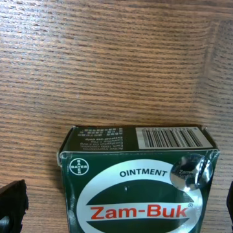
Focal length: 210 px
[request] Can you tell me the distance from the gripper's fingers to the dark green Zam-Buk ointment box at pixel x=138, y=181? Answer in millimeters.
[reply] approximately 12 mm
